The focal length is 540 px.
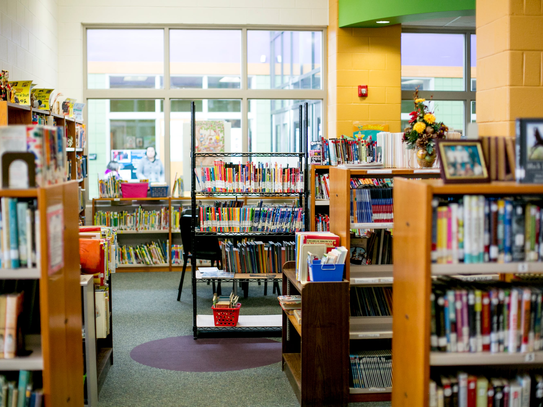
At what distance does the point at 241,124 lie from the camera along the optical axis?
779 centimetres

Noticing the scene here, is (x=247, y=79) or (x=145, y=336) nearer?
(x=145, y=336)

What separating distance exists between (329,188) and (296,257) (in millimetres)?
634

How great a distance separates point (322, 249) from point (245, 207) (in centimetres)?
133

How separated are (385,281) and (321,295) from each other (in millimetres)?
445

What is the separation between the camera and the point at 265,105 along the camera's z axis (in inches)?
308

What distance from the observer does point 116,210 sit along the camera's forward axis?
24.8 ft

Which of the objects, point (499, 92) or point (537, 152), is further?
point (499, 92)

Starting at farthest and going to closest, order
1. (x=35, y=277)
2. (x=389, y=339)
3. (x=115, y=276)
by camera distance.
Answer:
(x=115, y=276), (x=389, y=339), (x=35, y=277)

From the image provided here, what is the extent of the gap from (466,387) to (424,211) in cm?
79

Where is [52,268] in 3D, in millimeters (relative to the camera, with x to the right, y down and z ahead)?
(-886, 264, 2150)

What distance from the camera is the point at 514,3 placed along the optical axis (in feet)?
9.59

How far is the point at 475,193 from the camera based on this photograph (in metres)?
2.31

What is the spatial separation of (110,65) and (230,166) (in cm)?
388

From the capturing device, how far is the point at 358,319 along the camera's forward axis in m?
3.54

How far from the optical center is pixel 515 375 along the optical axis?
2.40m

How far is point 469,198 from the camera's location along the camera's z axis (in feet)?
7.21

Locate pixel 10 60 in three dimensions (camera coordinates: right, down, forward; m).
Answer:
(-2.67, -1.47, 5.43)

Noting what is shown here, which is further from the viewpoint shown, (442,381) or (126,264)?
(126,264)

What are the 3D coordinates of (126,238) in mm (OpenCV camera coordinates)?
(-2037, 489, 7519)

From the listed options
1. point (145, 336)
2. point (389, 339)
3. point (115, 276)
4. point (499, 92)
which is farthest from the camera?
point (115, 276)

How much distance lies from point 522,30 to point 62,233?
2589 millimetres

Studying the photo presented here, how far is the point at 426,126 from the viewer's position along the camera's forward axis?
10.9ft
